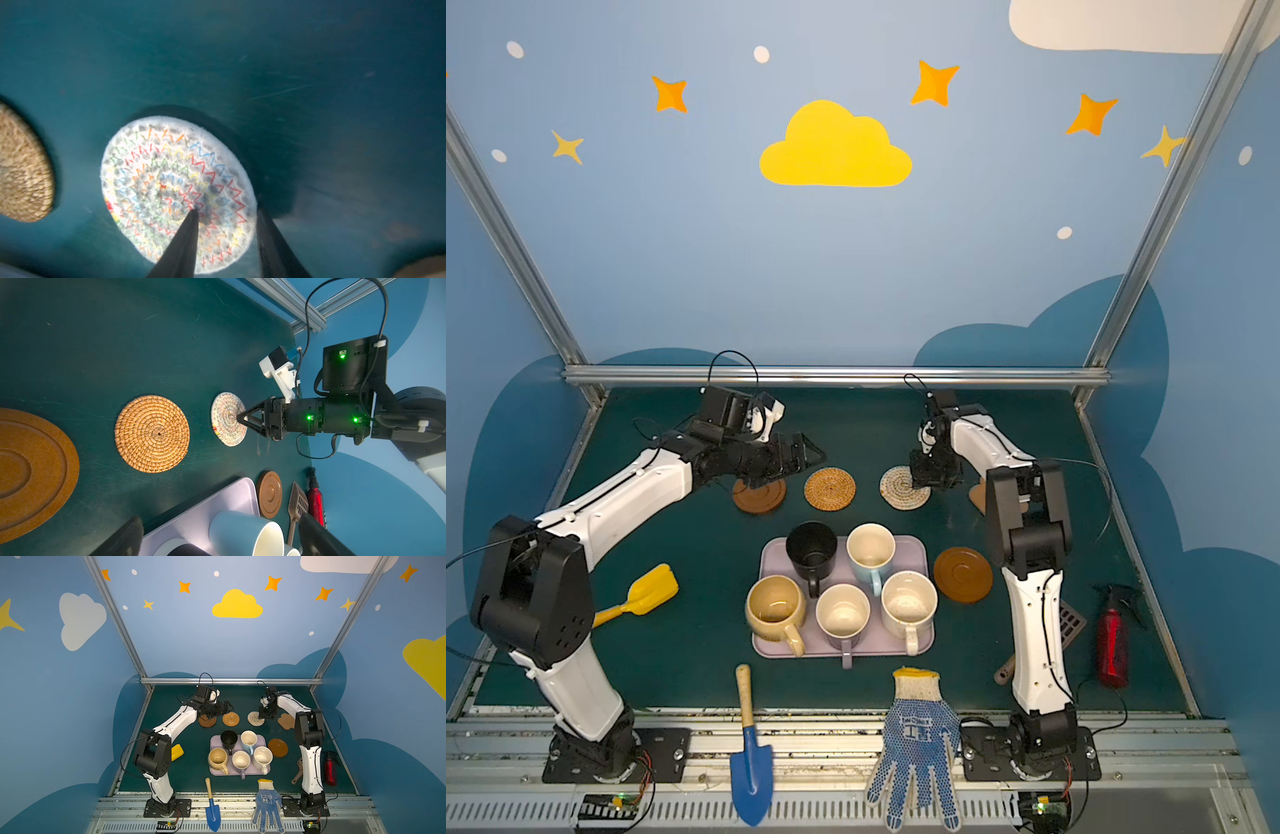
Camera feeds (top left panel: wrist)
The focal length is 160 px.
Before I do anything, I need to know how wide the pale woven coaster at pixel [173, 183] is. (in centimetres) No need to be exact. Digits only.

10

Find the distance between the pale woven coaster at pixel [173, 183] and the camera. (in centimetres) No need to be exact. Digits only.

9

